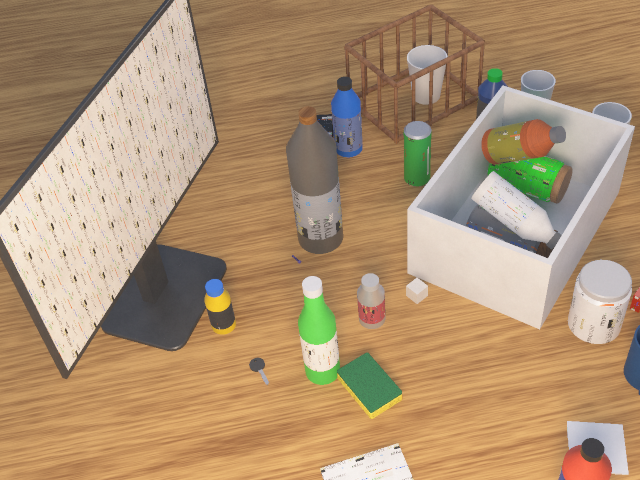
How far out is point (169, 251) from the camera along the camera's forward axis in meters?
1.705

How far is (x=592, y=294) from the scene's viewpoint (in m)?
1.418

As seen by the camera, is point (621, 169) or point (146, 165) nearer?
point (146, 165)

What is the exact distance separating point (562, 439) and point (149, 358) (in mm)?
705

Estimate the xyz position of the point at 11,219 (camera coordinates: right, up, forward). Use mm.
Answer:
(-400, 27, 1149)

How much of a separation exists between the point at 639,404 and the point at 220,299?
70.6cm

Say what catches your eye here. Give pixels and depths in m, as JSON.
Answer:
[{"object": "bottle", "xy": [315, 184], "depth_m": 1.549}]

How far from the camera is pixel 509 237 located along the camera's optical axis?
1573 millimetres

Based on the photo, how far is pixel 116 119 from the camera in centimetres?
134.1

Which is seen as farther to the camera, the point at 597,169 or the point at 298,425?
the point at 597,169

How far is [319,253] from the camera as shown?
1.684 metres

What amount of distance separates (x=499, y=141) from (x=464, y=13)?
662mm

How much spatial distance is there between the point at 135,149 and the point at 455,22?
2.686 ft

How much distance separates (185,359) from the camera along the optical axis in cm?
154.4

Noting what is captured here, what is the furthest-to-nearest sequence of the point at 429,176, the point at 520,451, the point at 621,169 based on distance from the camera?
the point at 429,176, the point at 621,169, the point at 520,451

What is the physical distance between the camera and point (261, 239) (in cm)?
172.2

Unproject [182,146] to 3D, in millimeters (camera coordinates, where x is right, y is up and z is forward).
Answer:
(-243, 165, 1568)

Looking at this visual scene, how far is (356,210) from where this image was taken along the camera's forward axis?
175.5cm
